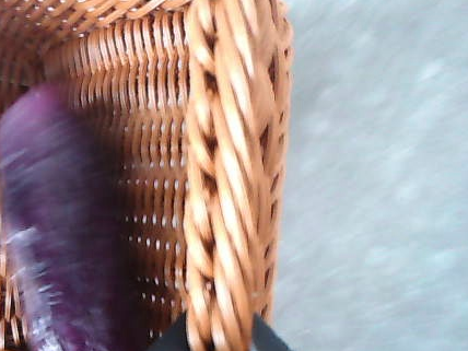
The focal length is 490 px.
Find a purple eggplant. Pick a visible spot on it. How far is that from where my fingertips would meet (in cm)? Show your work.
Where the fingertips would meet: pixel (229, 339), depth ≈ 12.3 cm
Purple eggplant: pixel (86, 329), depth ≈ 17.2 cm
Ahead = object depth - fingertip depth = 17.2 - 12.3 = 4.9 cm
Right of the fingertips ≈ -4.9 cm
Down from the fingertips ≈ 0.8 cm
Distance = sqrt(ahead^2 + right^2 + down^2) = sqrt(4.9^2 + (-4.9)^2 + 0.8^2) = 7.0 cm
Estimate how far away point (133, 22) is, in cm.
20.1
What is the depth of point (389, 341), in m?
0.268
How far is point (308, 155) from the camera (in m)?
0.304
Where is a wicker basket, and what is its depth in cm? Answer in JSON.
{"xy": [168, 53], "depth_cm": 19.1}
